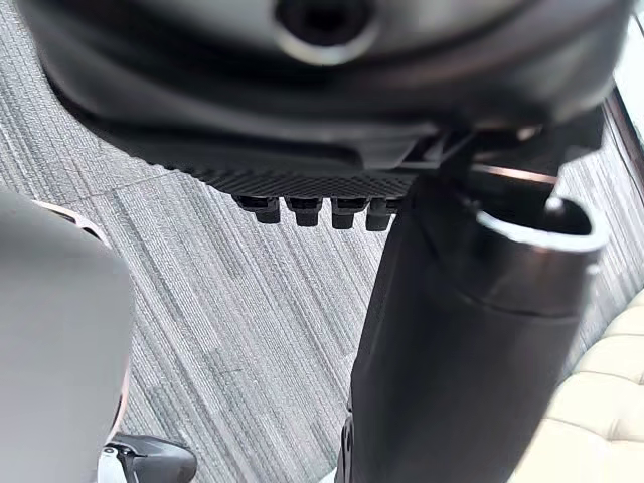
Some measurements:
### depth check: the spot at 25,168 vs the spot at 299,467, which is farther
the spot at 299,467

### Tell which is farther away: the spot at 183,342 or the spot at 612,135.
the spot at 612,135

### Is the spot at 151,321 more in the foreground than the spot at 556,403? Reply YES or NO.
YES

